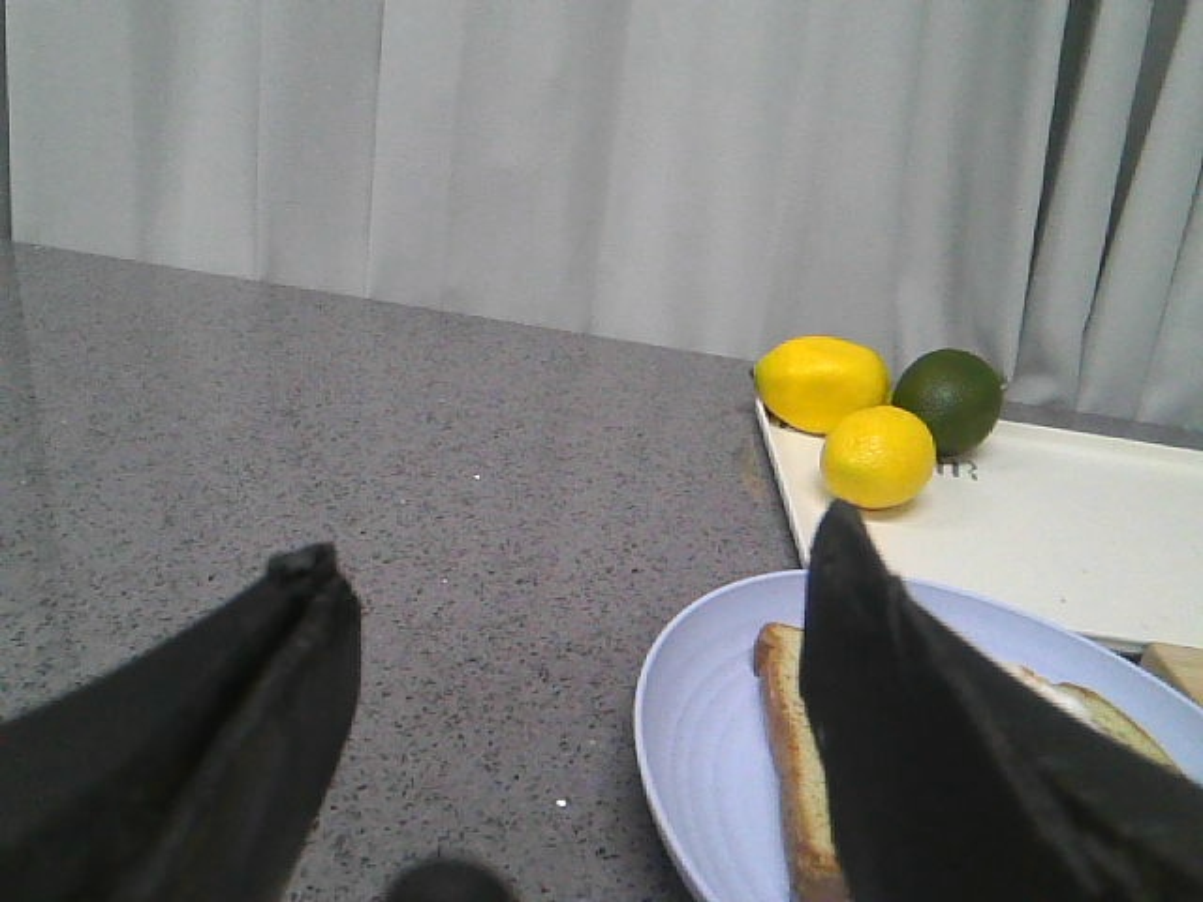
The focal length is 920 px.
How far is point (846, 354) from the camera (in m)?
0.600
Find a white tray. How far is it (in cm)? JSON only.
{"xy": [1076, 527], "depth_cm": 54.0}
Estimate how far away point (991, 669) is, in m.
0.084
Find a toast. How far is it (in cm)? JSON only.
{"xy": [816, 874], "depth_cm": 26.6}
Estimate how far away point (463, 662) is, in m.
0.359
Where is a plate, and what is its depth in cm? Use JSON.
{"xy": [703, 752], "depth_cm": 32.4}
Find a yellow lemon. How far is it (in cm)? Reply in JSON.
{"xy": [816, 376], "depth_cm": 59.3}
